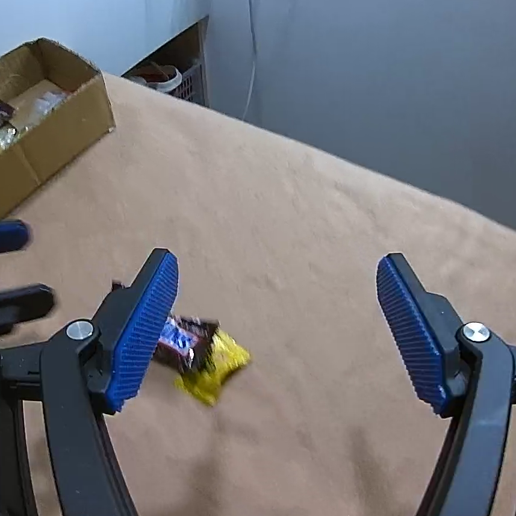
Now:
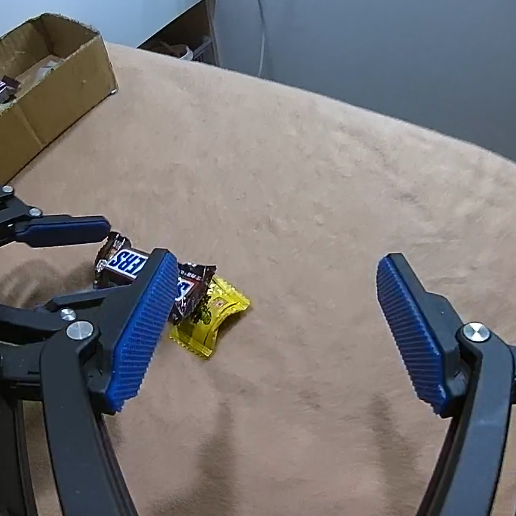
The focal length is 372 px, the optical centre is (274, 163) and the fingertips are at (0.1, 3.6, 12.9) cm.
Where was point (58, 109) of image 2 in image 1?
[56, 147]
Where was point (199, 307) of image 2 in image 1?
[204, 359]
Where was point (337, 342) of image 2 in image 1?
[330, 391]
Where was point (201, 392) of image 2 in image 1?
[206, 432]
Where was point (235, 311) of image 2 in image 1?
[236, 364]
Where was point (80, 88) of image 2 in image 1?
[79, 126]
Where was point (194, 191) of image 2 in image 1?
[195, 245]
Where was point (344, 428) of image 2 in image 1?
[335, 465]
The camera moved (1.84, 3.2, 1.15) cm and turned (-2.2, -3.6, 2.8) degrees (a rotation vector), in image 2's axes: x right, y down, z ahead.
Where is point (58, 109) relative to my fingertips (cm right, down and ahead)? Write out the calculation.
Same point in image 1: (56, 147)
Lens distortion: too large to triangulate
Estimated depth ≈ 28.9 cm
Right of the camera ≈ -19.3 cm
Down from the camera ≈ -4.8 cm
Offset = (right, down, depth) - fingertips = (-19.3, -4.8, 28.9) - (0.1, 3.6, 12.9) = (-19.4, -8.4, 16.0) cm
Would closing now pinch that exact spot? no
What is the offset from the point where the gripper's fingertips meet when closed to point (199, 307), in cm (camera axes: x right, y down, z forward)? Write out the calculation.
Same point in image 1: (204, 359)
Lens distortion: noticeable, but triangulation still works here
With the camera's turn undone = (204, 359) rotated by (2.2, 3.6, -2.8) degrees = (238, 342)
Shift in x = 238 - 199 = 39 px
Pixels from centre = 238 - 274 = -36 px
Depth = (focal length · move right - pixels from centre · move ahead) / shift = (372 · 1.84 - (-36) · 1.15) / 39 = (684.48 - (-41.4)) / 39 = 725.88 / 39 = 18.6 cm
Right of the camera ≈ -4.0 cm
Down from the camera ≈ 7.8 cm
Offset = (right, down, depth) - fingertips = (-4.0, 7.8, 18.6) - (0.1, 3.6, 12.9) = (-4.1, 4.2, 5.7) cm
Would closing now pinch that exact spot? no
